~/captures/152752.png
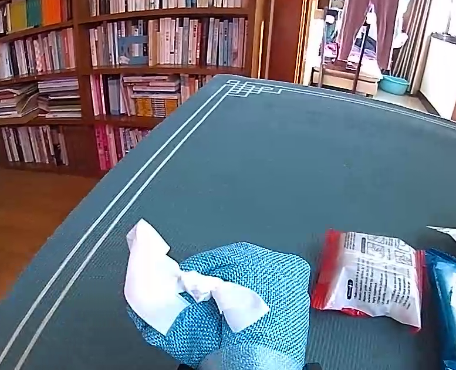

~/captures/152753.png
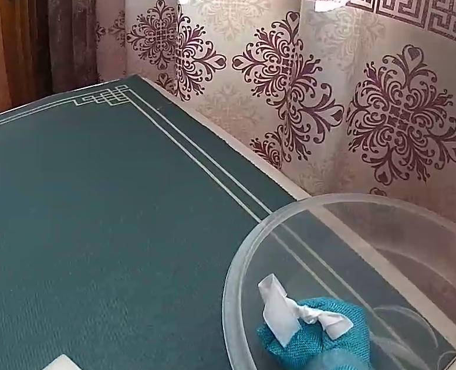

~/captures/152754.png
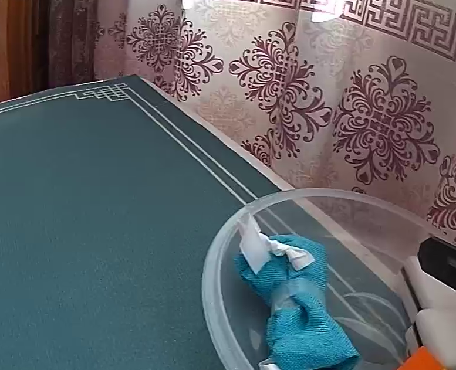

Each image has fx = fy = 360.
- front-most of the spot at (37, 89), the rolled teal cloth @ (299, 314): the rolled teal cloth @ (299, 314)
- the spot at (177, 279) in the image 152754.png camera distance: 22.6 cm
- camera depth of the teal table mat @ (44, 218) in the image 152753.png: 26.9 cm
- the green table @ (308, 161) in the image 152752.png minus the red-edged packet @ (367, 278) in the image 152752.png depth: 16.1 cm
